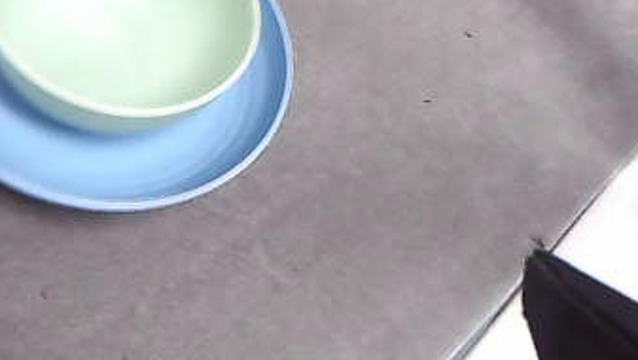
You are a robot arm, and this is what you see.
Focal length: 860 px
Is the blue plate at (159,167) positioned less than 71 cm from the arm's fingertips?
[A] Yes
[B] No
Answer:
A
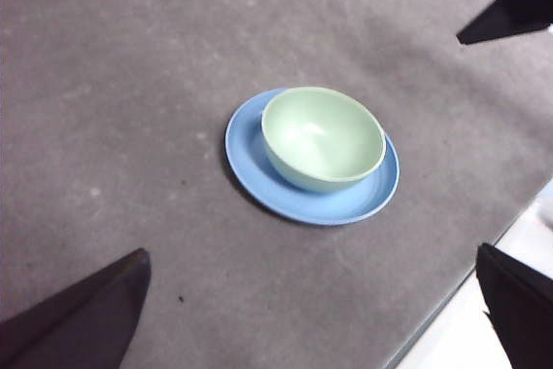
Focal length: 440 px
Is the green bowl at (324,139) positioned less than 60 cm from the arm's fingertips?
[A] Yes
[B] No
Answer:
A
